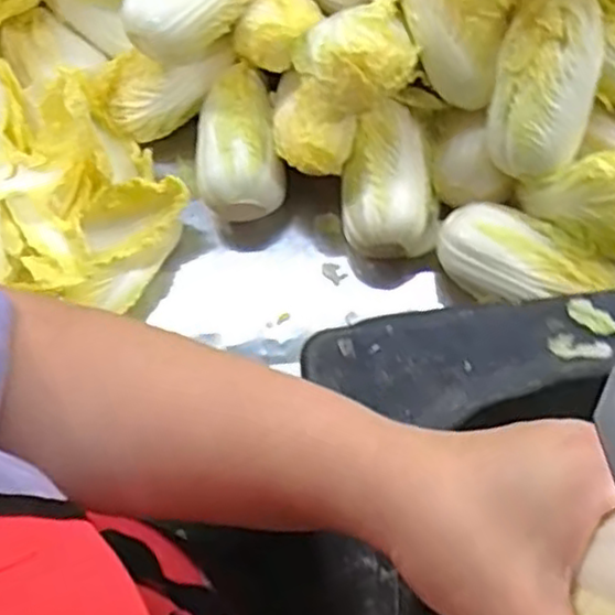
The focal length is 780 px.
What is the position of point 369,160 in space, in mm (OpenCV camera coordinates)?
(48, -114, 594)

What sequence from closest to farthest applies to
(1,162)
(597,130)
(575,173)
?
(575,173) → (597,130) → (1,162)

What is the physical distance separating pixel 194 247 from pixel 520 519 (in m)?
0.439

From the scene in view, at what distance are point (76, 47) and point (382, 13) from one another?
30.3 centimetres

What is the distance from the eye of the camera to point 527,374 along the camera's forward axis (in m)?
0.399

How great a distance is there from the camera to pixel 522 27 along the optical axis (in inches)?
21.11

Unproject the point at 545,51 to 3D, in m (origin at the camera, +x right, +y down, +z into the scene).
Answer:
(0.165, -0.178, 0.523)

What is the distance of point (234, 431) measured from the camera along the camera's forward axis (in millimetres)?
302

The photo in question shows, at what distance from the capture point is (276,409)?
304 millimetres

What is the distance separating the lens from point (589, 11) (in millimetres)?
522

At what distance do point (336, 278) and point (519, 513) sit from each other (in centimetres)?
38.2

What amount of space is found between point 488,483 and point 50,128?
0.496 meters

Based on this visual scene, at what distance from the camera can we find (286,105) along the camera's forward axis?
608mm

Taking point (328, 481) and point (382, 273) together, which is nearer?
point (328, 481)

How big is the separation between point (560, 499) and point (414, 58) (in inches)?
15.06

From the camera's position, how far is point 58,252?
619 mm

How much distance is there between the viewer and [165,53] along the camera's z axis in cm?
61.6

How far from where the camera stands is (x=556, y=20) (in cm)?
51.8

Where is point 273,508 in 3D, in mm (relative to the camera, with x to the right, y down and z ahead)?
(-13, 76, 307)

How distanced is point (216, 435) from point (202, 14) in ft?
1.267

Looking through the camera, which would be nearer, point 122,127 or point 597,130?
point 597,130

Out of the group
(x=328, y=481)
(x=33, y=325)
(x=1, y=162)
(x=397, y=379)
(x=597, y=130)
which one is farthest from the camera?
(x=1, y=162)
